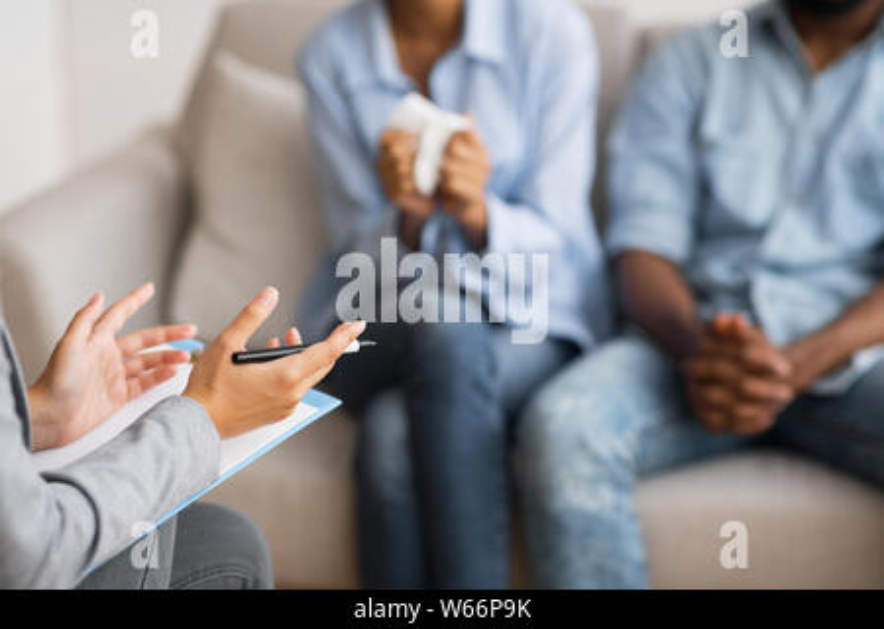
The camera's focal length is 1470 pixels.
**Question:** How far apart are the white tissue near (429,136) and the black pen near (289,352) in real space, point to point? Tell me briefly.
**Answer:** 0.68 m

**Question:** What's the distance to the white tissue from the camera position? Tell me briefly.
**Answer:** Its depth is about 2.04 m.

**Question:** Find the depth of the sofa cushion. Tell me briefly.
**Answer:** Roughly 2.38 m.

**Question:** Quick check: how far is the sofa cushion near (248,199) from pixel (446,34)? Tell me briefly.
**Answer:** ~0.41 m

**Question:** As seen in the photo, which lies farther from the camera: the black pen or pixel (837,0)? Tell me briefly.
**Answer:** Pixel (837,0) is more distant.

